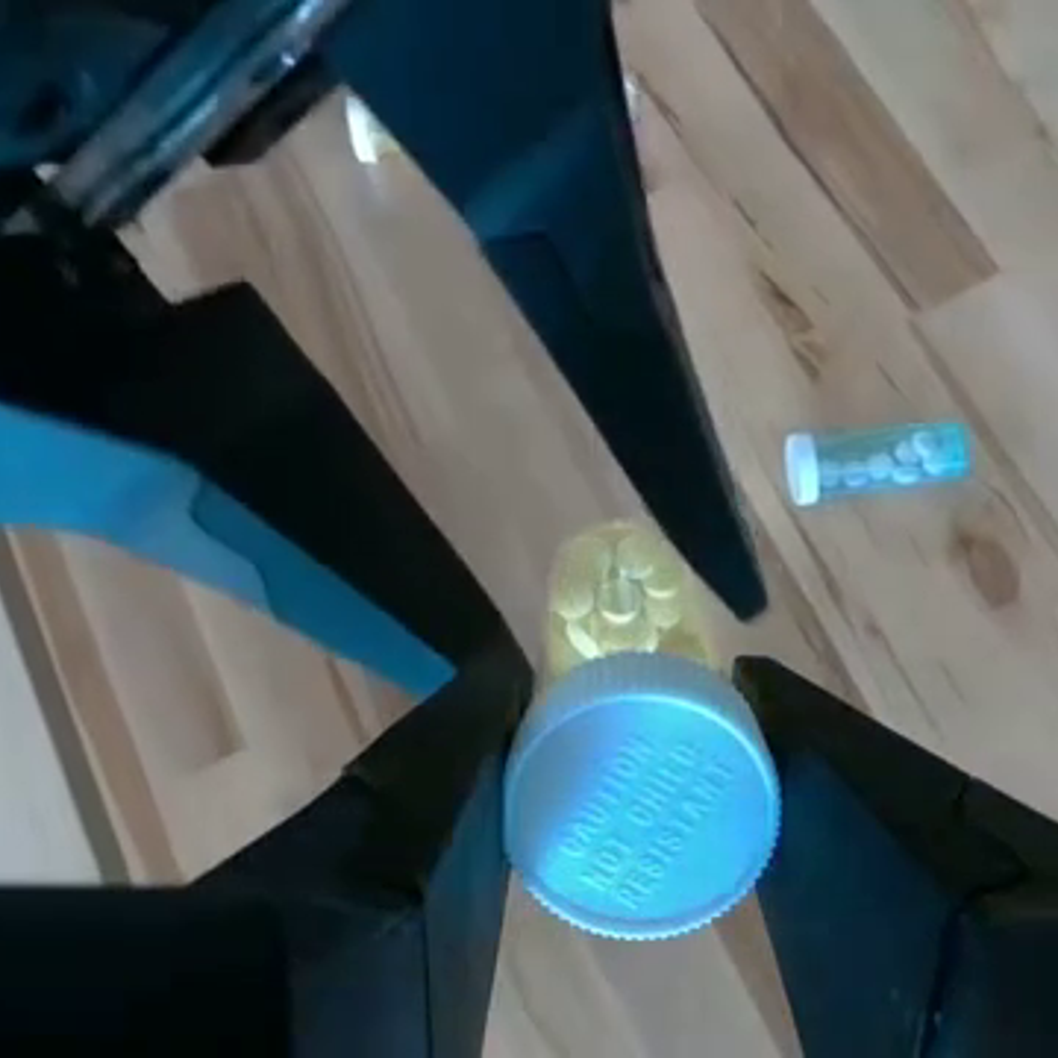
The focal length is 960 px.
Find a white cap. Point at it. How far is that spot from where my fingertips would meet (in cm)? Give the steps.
Where the fingertips would meet: pixel (640, 703), depth ≈ 11.0 cm
White cap: pixel (642, 809), depth ≈ 8.4 cm
Forward = object depth − fingertip depth = 8.4 − 11.0 = -2.6 cm
Right of the fingertips ≈ -0.2 cm
Down from the fingertips ≈ 0.5 cm
Total distance = √(forward² + right² + down²) = √((-2.6)² + (-0.2)² + 0.5²) = 2.7 cm
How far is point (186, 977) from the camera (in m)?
0.034
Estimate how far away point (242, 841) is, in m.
0.373
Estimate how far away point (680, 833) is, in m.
0.084
